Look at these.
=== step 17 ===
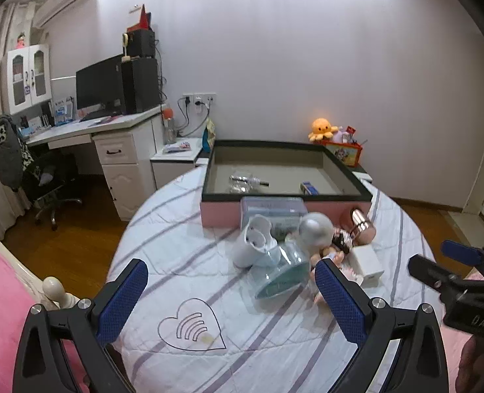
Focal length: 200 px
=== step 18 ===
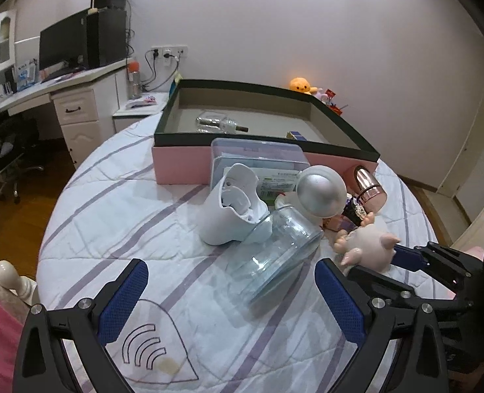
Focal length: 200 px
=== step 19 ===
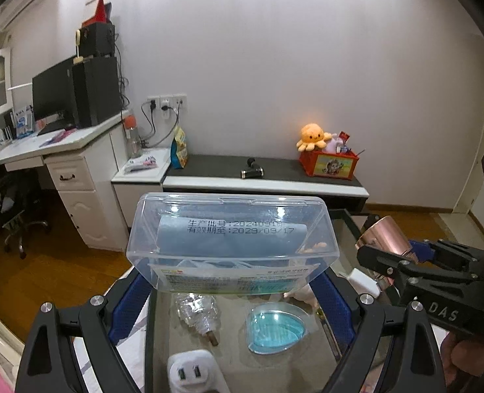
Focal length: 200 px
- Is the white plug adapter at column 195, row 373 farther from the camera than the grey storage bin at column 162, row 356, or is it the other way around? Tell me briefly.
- The grey storage bin is more distant.
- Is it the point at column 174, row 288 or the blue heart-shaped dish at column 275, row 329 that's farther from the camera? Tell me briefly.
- The blue heart-shaped dish at column 275, row 329, I'd say.
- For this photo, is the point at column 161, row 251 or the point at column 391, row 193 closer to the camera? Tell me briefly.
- Going with the point at column 161, row 251.
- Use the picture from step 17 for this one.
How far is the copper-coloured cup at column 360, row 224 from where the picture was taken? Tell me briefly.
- Estimated at 26.4 cm.
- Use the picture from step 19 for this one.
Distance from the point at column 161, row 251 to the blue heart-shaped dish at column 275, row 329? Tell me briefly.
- 18.8 cm or so.
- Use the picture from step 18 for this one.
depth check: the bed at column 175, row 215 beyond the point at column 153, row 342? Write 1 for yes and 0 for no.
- 1
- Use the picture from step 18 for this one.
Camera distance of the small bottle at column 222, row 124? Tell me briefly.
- The depth is 26.8 cm.
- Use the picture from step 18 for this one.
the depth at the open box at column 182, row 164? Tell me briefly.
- Its depth is about 19.0 cm.
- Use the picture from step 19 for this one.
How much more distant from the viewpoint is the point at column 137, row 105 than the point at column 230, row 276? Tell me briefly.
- Close to 97.1 cm.
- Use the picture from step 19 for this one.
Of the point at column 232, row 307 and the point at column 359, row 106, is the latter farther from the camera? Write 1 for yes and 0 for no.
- 1
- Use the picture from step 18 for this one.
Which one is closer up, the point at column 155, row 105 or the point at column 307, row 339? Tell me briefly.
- Closer: the point at column 307, row 339
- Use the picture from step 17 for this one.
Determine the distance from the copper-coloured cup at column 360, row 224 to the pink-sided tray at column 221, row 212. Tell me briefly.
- Approximately 21.0 cm.
